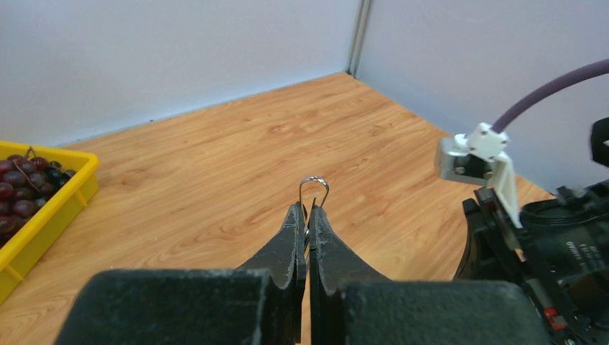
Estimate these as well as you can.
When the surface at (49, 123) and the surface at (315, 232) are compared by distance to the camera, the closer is the surface at (315, 232).
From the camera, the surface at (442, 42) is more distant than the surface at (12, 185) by 38.3 cm.
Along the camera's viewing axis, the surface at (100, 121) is 61.8 cm out.
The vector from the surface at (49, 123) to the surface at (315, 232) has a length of 67.3 cm.
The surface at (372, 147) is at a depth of 68.6 cm.
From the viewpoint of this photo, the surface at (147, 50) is 60.1 cm away.
